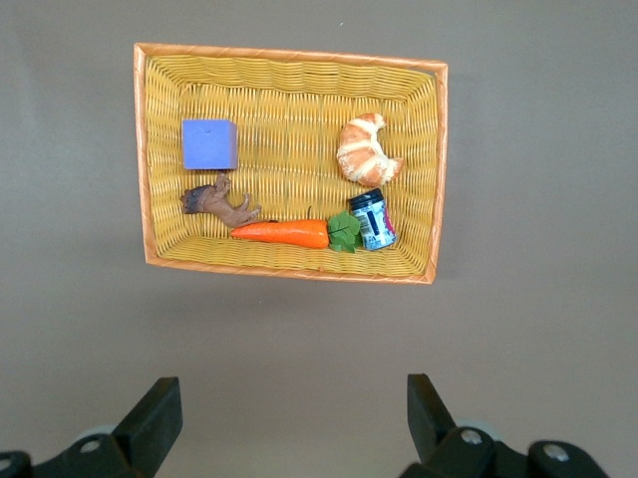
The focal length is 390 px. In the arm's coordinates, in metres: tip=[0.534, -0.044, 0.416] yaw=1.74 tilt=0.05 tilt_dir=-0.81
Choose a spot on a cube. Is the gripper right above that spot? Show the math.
Cube: pixel (209, 139)
Where the gripper would land: (323, 243)
Gap right in the image ≈ -0.143 m
Gap up in the image ≈ 0.141 m
Image right, in the arm's axes = (cos(yaw), sin(yaw)) = (cos(1.74), sin(1.74)) = (-0.168, 0.986)
Image up, in the arm's axes = (-sin(yaw), cos(yaw)) = (-0.986, -0.168)
Move = gap right · image right + gap up · image up = -0.143 · (-0.168, 0.986) + 0.141 · (-0.986, -0.168) = (-0.115, -0.165) m
New position = tip + move = (0.534, -0.044) + (-0.115, -0.165) = (0.419, -0.209) m
Length of the move = √((-0.115)² + (-0.165)²) = 0.201 m
Lined up (within 0.02 m)? 0.201 ≥ 0.02, so no
